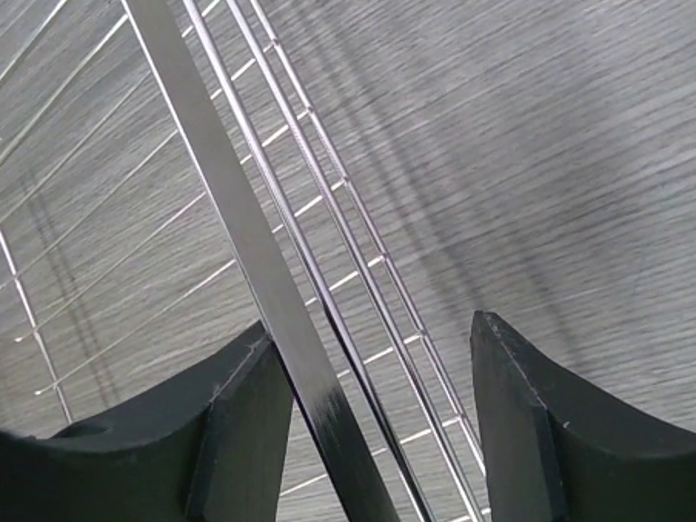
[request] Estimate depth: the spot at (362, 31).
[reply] 23.1 centimeters
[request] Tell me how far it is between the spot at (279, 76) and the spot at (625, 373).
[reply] 17.5 centimeters
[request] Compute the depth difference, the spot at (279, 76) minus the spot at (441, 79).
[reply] 3.6 centimeters
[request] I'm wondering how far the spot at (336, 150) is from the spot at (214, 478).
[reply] 17.2 centimeters
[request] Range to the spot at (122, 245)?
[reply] 31.2 centimeters
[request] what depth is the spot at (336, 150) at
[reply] 23.8 centimeters
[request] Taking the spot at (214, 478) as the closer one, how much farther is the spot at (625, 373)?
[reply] 10.4 centimeters
